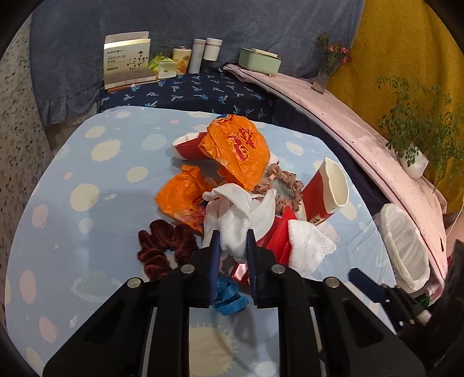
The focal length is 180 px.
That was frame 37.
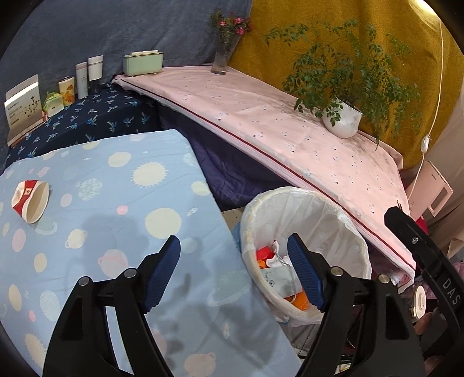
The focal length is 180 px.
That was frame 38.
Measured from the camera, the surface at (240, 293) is 0.197 meters away.
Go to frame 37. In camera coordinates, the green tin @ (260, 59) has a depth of 0.699 meters.
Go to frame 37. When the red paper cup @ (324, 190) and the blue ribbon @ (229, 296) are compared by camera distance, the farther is the red paper cup.
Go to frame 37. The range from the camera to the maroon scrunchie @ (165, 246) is 0.168 meters.
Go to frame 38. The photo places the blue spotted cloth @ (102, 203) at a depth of 0.232 meters.
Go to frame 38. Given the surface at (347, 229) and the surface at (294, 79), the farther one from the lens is the surface at (294, 79).
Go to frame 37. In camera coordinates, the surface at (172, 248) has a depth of 0.173 meters.
